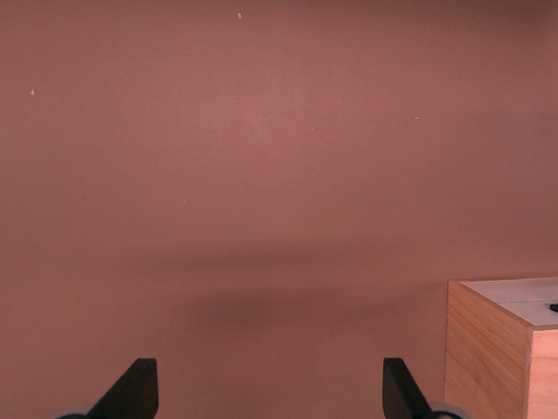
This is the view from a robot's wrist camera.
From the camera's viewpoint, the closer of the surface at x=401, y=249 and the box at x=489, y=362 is the box at x=489, y=362.
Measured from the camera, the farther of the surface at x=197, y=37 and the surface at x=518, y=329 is the surface at x=197, y=37.
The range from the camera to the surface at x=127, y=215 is 58.6 centimetres.
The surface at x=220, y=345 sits 61.5 centimetres from the camera.
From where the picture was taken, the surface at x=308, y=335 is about 61.9 centimetres away.
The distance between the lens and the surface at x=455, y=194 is 60.0 centimetres.
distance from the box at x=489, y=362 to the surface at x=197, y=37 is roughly 61.2 centimetres
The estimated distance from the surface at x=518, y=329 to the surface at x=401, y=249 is 20.4 centimetres.
